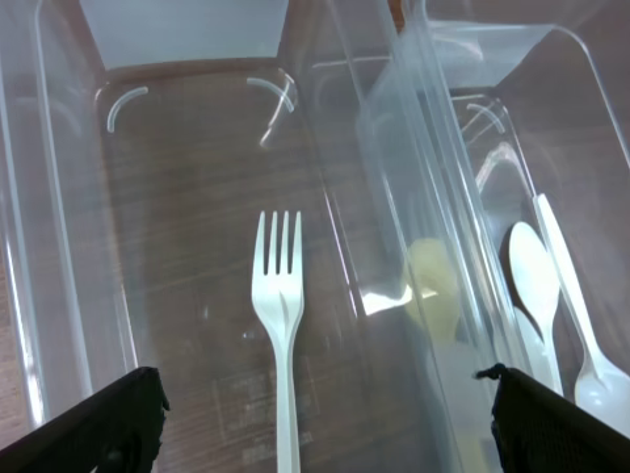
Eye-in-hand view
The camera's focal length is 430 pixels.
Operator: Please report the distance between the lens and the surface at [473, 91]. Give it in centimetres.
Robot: 27.7 cm, roughly.
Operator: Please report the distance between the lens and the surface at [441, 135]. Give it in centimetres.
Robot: 15.9 cm, roughly.
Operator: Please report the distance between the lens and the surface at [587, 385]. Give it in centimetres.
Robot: 25.1 cm, roughly.
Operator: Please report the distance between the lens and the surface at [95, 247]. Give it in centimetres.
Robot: 21.2 cm, roughly.
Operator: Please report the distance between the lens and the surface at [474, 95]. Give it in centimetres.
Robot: 28.1 cm, roughly.
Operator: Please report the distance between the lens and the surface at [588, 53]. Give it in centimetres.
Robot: 21.8 cm, roughly.
